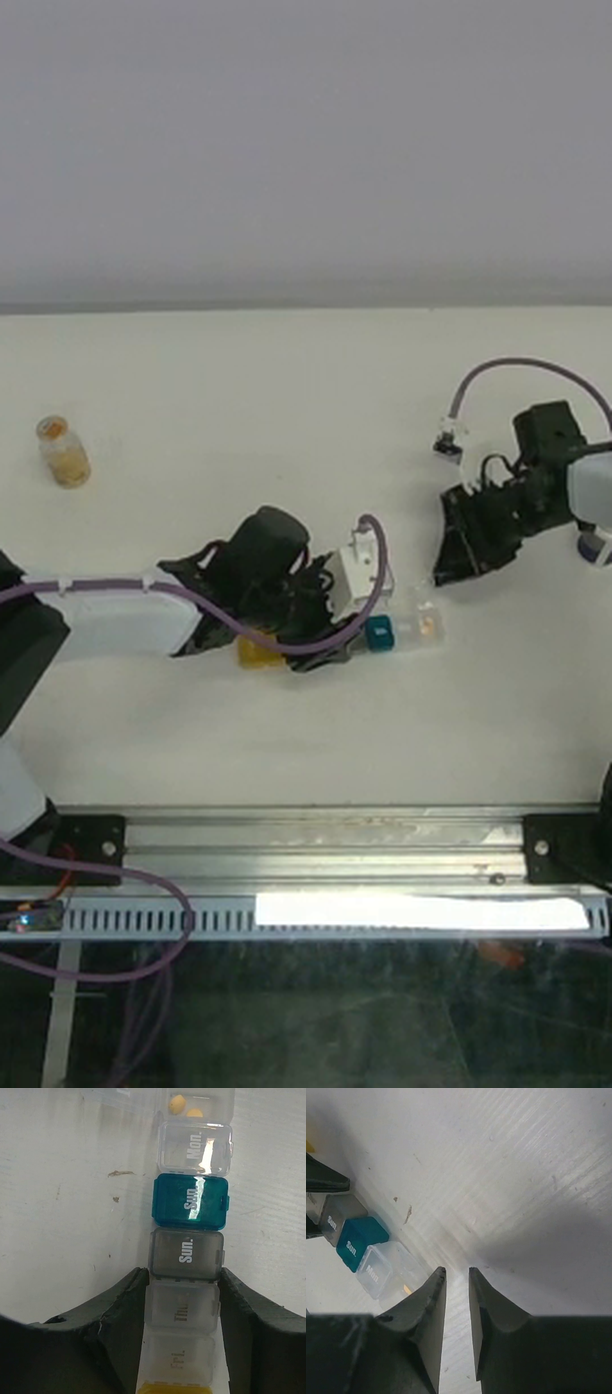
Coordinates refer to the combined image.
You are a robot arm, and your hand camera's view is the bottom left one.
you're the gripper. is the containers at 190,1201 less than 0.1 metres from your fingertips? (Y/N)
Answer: Y.
